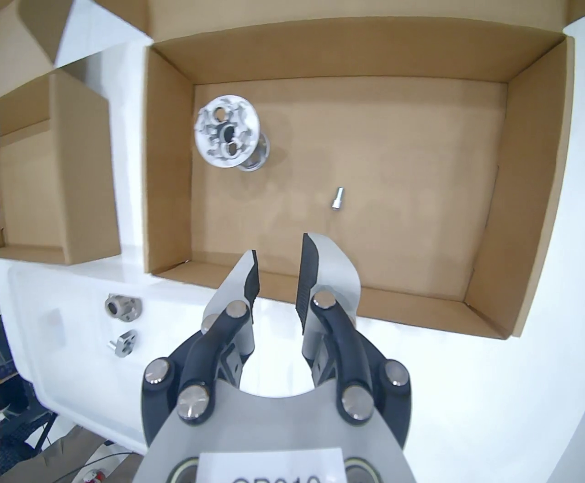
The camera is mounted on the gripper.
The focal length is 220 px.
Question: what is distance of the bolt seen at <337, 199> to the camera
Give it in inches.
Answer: Roughly 8.6 in.

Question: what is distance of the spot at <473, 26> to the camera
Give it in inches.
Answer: Roughly 4.9 in.

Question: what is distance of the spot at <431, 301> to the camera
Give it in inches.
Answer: Roughly 8.1 in.

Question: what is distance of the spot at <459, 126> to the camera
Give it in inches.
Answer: Roughly 7.4 in.

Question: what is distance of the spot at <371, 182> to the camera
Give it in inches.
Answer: Roughly 8.4 in.

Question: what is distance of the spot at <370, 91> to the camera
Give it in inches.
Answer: Roughly 7.9 in.

